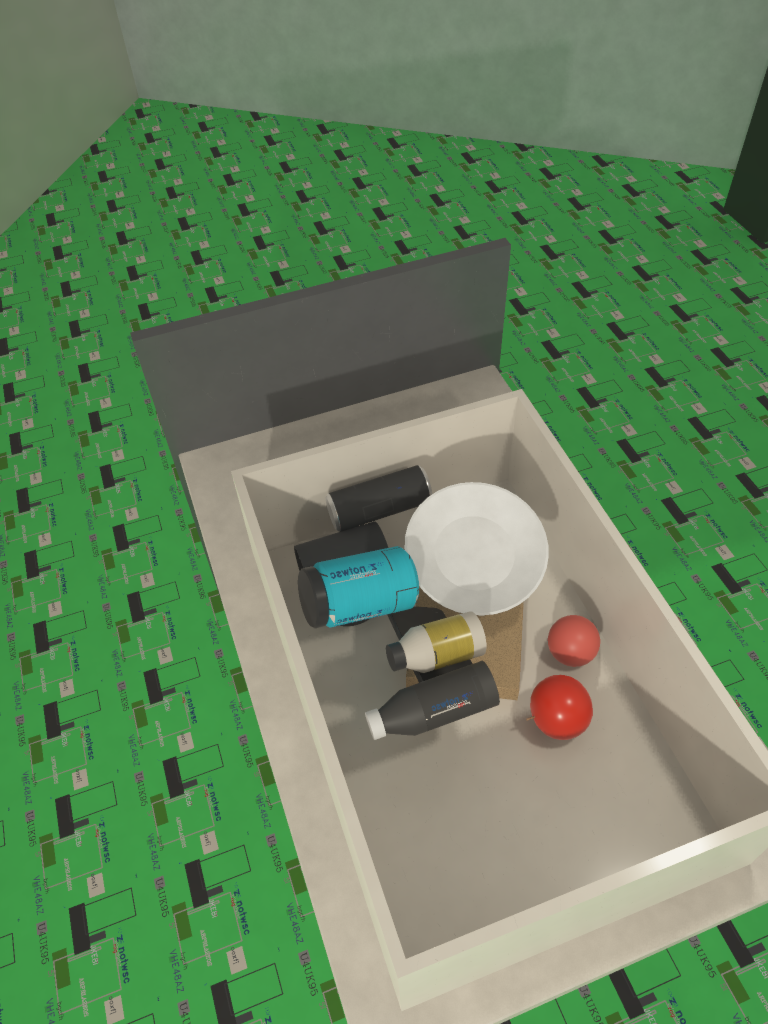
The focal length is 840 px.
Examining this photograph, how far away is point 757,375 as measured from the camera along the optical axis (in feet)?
8.662

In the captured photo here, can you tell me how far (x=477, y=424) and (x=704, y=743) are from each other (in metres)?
0.485

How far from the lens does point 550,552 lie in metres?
1.163

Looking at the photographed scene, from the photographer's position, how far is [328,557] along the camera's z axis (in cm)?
106.0

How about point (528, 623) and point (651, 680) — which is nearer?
point (651, 680)

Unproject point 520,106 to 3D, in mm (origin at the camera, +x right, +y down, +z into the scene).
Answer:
(560, -1665, 3453)

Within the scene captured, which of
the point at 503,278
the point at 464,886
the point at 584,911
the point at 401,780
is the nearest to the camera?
the point at 584,911

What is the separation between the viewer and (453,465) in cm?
118.1

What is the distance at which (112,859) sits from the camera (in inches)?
70.33

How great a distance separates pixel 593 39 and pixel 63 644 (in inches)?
112.60

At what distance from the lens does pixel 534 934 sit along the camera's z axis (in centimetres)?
76.4

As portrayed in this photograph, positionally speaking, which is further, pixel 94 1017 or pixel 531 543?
pixel 94 1017

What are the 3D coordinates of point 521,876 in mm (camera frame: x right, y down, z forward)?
(147, 390, 900)

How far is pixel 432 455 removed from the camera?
114.9 centimetres

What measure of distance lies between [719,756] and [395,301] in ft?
2.452

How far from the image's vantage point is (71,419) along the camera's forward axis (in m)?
2.623

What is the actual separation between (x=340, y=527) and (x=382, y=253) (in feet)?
7.387
